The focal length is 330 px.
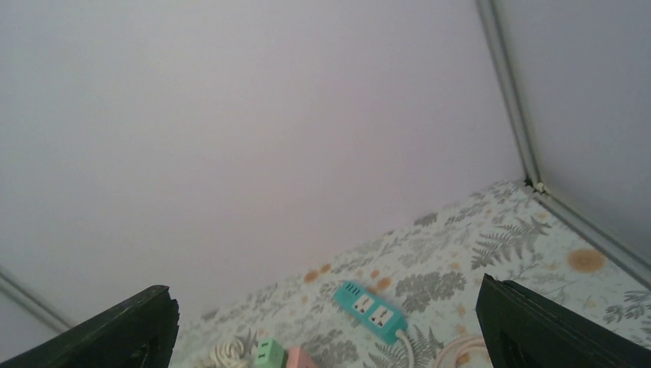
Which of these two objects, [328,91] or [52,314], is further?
[52,314]

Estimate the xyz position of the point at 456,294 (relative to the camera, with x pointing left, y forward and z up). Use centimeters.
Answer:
(-21.9, 55.4, -18.2)

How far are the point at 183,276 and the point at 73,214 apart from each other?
0.278 meters

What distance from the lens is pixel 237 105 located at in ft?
2.083

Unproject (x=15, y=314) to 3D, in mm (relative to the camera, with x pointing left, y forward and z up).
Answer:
(744, 782, -306)

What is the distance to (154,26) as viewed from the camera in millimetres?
571

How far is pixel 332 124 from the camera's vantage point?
66.0 centimetres

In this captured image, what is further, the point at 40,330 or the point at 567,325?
the point at 40,330

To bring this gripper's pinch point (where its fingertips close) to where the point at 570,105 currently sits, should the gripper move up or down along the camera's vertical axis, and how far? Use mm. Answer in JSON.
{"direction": "up", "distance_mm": 157}

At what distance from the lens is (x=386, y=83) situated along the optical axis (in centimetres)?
62.7

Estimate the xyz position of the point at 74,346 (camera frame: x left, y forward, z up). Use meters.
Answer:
(0.047, 0.061, -0.030)

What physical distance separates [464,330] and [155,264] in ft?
2.284

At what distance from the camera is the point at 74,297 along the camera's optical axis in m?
0.832

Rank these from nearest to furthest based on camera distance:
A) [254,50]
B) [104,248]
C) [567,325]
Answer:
[567,325]
[254,50]
[104,248]

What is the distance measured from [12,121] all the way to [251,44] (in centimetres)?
49.1

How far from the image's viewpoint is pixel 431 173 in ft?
2.358

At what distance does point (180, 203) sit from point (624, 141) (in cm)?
77.7

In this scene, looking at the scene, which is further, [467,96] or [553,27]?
[467,96]

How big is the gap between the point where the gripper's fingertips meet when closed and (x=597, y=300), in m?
0.515

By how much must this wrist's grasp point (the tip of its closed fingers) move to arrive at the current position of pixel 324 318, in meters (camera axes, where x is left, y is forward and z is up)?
(0.007, 0.563, -0.230)

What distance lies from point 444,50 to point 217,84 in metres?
0.425

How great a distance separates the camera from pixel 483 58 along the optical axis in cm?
61.3

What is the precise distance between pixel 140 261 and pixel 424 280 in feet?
2.151

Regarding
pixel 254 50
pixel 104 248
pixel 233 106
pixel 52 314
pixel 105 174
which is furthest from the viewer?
pixel 52 314

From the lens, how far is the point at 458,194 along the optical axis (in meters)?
0.746

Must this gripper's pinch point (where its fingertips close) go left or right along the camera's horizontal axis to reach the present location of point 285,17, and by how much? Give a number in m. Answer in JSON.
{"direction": "left", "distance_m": 0.073}

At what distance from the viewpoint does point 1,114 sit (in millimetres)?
625
